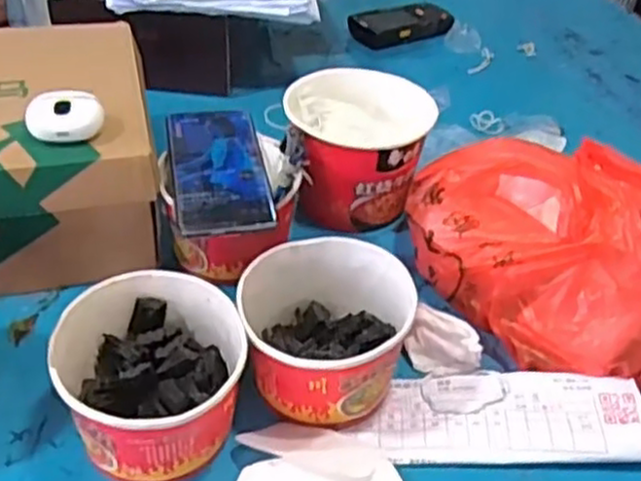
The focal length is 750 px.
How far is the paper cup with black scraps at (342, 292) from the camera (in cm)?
52.6
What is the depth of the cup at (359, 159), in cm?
69.1
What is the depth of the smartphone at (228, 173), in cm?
59.5
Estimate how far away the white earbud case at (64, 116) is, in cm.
54.7
